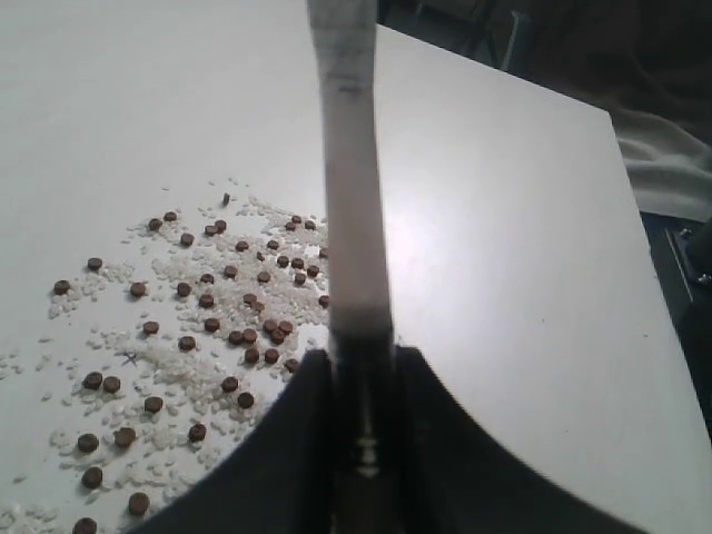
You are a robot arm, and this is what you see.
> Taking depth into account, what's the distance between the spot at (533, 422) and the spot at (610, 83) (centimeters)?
About 96.7 cm.
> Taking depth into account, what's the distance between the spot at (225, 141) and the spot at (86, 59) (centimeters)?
About 15.3 cm.
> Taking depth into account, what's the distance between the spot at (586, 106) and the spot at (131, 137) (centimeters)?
About 65.8 cm.
